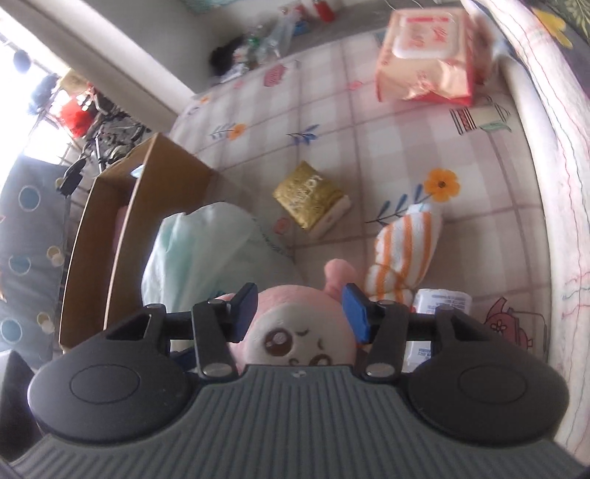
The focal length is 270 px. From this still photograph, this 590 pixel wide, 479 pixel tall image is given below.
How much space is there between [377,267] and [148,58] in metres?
1.856

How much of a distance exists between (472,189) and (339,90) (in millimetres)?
254

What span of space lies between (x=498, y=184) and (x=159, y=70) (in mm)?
1902

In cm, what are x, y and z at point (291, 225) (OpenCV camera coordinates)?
(-1.0, -0.2, 32.7)

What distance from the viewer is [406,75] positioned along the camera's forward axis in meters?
0.272

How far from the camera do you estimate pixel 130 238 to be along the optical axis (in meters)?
0.325

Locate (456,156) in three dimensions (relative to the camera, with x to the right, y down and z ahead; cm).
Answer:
(16.8, -7.7, 25.5)

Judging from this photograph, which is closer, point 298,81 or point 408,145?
point 408,145

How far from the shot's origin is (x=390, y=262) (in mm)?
215

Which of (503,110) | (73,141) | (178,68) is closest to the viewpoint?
(503,110)

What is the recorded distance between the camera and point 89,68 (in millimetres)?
1165

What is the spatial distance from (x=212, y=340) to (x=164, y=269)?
21.2 cm

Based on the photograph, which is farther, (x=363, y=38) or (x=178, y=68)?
(x=178, y=68)

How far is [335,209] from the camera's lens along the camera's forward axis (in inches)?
11.11

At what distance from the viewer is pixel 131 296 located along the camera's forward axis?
0.317 metres

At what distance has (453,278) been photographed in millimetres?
218

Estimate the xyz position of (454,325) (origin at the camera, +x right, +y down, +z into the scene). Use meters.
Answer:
(0.050, 0.032, 0.076)

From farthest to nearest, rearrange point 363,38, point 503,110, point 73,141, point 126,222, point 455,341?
1. point 73,141
2. point 363,38
3. point 126,222
4. point 503,110
5. point 455,341

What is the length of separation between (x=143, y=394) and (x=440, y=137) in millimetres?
328

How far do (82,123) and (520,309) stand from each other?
2.775 metres

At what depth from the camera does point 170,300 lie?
0.235 metres

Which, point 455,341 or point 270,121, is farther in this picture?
point 270,121

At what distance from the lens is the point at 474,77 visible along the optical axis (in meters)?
0.254
